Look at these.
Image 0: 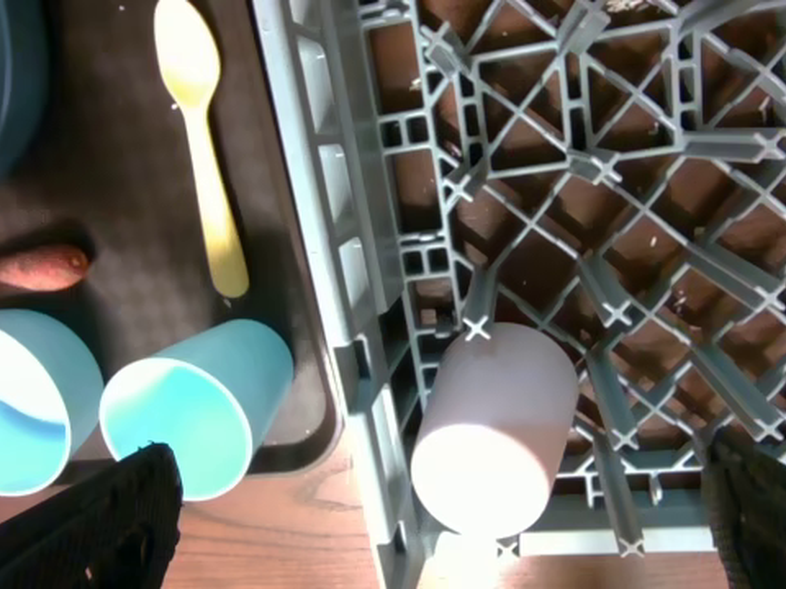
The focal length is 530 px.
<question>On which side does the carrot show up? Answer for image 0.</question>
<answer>Left</answer>
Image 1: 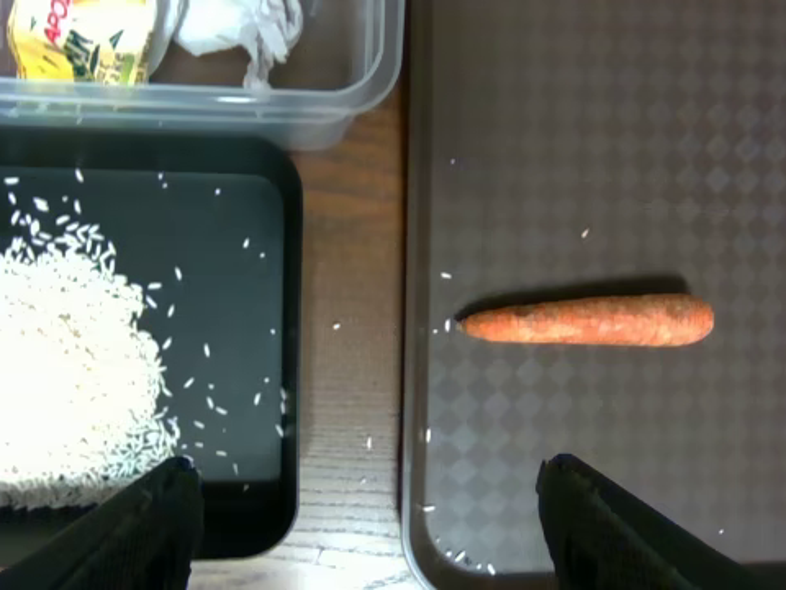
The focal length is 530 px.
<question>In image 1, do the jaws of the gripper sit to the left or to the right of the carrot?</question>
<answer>Left</answer>
